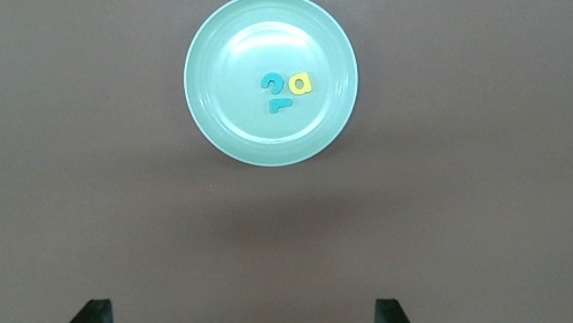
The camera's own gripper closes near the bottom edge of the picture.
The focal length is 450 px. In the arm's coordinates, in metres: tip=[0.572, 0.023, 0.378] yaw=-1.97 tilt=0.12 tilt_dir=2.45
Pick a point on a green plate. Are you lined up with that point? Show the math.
Green plate: pixel (271, 78)
Spot straight below the gripper: (276, 127)
Gap right in the image ≈ -0.004 m
Gap up in the image ≈ 0.059 m
Image right, in the arm's axes = (cos(yaw), sin(yaw)) = (cos(-1.97), sin(-1.97)) = (-0.389, -0.921)
Image up, in the arm's axes = (-sin(yaw), cos(yaw)) = (0.921, -0.389)
Move = gap right × image right + gap up × image up = -0.004 × (-0.389, -0.921) + 0.059 × (0.921, -0.389) = (0.056, -0.019) m
New position = tip + move = (0.572, 0.023) + (0.056, -0.019) = (0.628, 0.004) m
Length of the move = √(0.056² + (-0.019)²) = 0.059 m
Lined up (within 0.02 m)? 0.059 ≥ 0.02, so no
